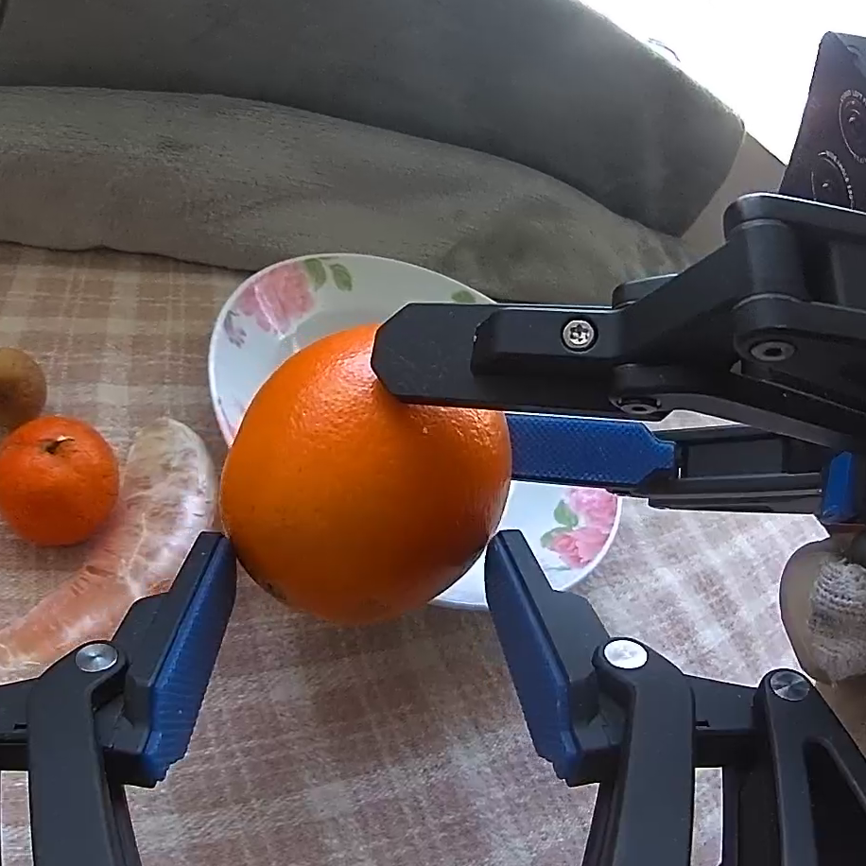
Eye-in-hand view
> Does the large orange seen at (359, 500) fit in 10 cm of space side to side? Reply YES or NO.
YES
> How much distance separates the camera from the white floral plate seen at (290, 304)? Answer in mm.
Depth: 247 mm.
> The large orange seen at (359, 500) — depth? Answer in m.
It's roughly 0.101 m from the lens.
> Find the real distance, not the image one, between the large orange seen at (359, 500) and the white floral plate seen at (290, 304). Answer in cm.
Around 16.0 cm.
